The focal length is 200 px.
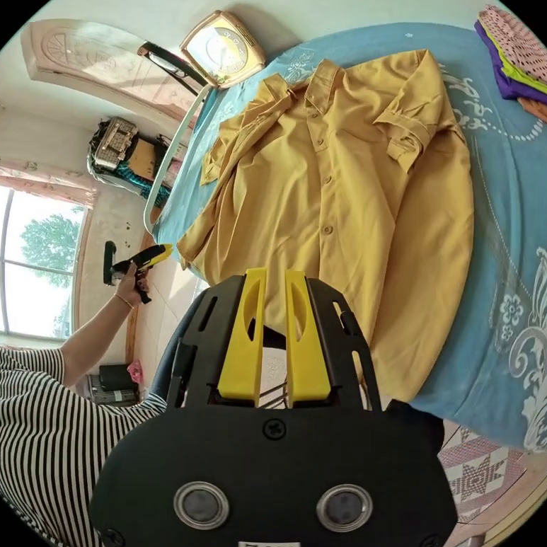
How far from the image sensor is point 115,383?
2.043 metres

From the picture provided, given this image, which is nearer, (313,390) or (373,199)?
(313,390)

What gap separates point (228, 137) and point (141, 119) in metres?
1.581

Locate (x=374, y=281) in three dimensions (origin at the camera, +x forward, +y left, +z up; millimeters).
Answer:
(207, -114, -8)

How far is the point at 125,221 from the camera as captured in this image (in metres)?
2.109

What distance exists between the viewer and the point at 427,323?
0.565ft

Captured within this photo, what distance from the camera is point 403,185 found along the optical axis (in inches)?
8.24

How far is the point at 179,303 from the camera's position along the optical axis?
1.668 metres

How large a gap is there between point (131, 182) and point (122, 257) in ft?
3.620

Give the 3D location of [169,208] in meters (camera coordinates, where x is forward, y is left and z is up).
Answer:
(0.714, 0.420, 0.264)

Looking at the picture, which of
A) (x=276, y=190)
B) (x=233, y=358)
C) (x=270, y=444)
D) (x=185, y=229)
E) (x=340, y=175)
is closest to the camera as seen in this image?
(x=270, y=444)

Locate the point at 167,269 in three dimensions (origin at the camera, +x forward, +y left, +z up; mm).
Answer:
(1965, 1147, 41)

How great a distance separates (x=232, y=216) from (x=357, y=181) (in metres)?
0.281

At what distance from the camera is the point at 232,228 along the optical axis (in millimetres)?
425

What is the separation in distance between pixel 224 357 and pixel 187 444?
0.034m

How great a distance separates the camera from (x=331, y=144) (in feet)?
0.906

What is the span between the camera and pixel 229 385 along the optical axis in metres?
0.060

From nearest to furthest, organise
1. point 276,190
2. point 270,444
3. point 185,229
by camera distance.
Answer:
1. point 270,444
2. point 276,190
3. point 185,229

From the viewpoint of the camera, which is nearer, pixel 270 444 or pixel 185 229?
pixel 270 444

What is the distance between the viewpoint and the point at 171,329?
67.30 inches

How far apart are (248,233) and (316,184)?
159 millimetres

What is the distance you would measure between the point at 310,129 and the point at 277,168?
10.4cm

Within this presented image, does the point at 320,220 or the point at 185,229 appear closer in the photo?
the point at 320,220
